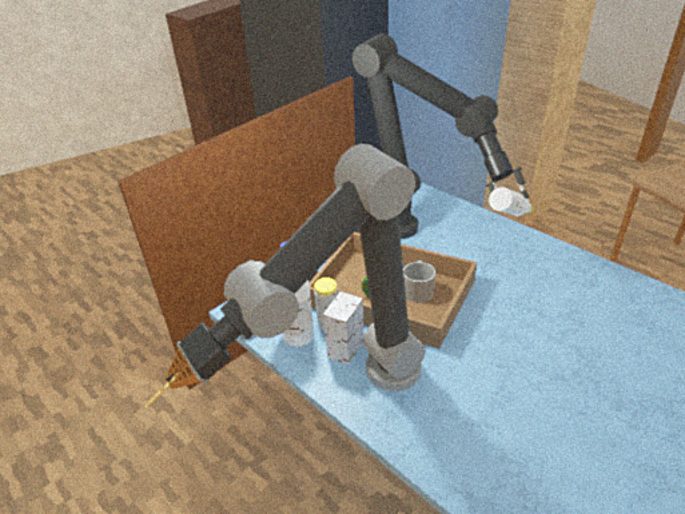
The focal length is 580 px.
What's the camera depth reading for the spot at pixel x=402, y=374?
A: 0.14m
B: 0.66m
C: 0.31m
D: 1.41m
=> D: 1.41m
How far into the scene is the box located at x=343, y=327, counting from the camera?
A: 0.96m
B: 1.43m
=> B: 1.43m
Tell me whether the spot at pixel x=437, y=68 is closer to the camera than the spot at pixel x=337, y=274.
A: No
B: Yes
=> A: No
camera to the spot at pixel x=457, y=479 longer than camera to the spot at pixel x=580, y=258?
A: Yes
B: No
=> B: No
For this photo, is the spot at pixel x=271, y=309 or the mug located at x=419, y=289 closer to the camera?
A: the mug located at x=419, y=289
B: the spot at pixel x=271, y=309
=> B: the spot at pixel x=271, y=309
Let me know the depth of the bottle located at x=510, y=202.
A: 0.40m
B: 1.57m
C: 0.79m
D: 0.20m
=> B: 1.57m
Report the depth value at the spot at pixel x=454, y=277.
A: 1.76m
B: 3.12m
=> A: 1.76m
